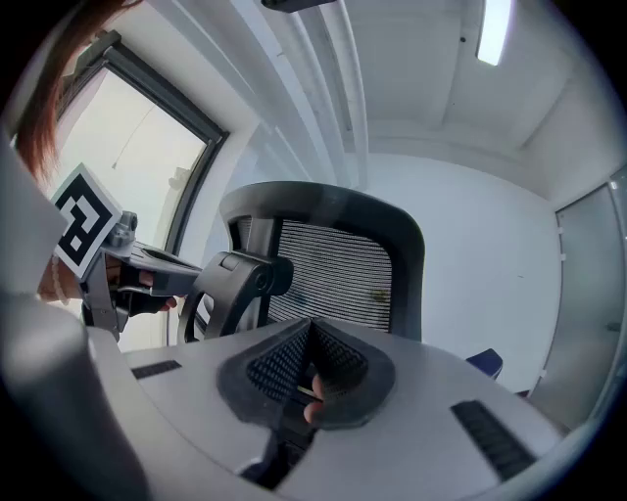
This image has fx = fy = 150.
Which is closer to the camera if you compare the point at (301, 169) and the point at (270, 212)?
point at (270, 212)
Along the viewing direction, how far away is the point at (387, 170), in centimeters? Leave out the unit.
129.1
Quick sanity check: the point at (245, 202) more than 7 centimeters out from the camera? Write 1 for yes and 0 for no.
1
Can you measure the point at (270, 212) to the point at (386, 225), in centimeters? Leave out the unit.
8.8
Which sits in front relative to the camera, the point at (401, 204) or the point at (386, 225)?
point at (386, 225)
